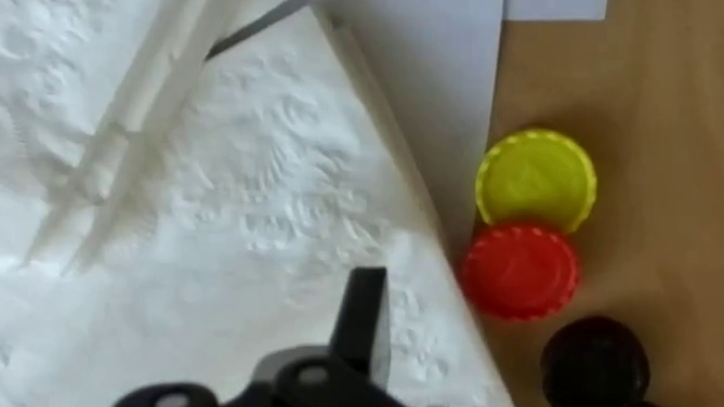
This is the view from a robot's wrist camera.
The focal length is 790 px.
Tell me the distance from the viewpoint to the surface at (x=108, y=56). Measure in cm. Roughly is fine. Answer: 18 cm
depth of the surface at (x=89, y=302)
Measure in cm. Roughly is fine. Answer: 22 cm
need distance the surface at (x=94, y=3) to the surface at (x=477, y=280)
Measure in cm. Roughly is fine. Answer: 11 cm
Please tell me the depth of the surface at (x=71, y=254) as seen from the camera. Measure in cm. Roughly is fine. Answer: 20 cm
